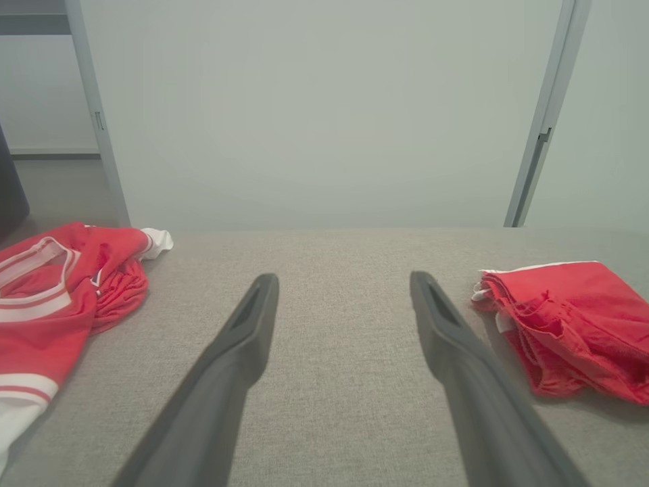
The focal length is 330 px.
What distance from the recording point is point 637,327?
0.225 metres

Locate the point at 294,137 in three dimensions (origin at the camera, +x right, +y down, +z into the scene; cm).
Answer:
(-6.4, -22.7, 73.6)

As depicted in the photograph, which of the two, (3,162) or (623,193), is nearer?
(623,193)

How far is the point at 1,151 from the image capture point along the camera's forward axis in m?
1.333

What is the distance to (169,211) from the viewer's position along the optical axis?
2.599 feet

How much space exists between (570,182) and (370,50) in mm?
615

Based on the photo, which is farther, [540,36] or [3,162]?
[3,162]

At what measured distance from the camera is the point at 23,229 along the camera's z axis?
1.432 m

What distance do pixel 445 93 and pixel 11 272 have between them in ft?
2.525

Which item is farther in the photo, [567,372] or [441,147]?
[441,147]

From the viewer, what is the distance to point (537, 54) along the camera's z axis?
687mm

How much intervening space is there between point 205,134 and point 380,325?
0.602 metres

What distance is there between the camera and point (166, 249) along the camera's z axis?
43.9 centimetres

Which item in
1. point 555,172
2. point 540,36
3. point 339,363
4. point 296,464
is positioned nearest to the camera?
point 296,464

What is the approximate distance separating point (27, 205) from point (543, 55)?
198.5 cm

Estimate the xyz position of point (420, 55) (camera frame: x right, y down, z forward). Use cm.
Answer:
(19.7, -38.5, 68.0)

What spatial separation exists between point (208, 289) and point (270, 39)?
0.530m

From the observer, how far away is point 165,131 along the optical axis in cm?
71.6

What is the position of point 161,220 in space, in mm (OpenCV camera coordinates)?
(-375, -51, 800)

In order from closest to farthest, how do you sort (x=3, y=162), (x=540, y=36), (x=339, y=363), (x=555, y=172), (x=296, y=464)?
1. (x=296, y=464)
2. (x=339, y=363)
3. (x=540, y=36)
4. (x=555, y=172)
5. (x=3, y=162)

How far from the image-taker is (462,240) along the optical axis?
471mm

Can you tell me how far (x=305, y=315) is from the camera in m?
0.307

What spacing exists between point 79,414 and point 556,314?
335mm
